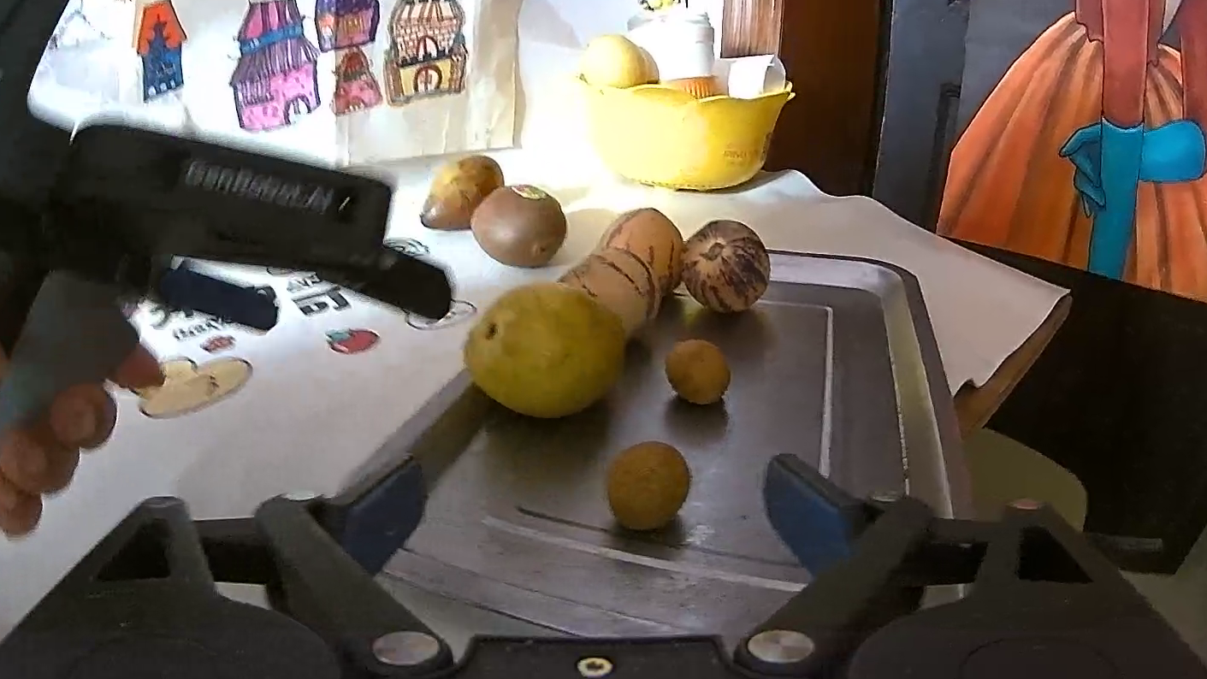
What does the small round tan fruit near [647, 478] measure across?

Edge to edge, the small round tan fruit near [647, 478] spans 2.6 cm.

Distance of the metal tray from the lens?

In this image, the depth of the metal tray is roughly 28.3 cm.

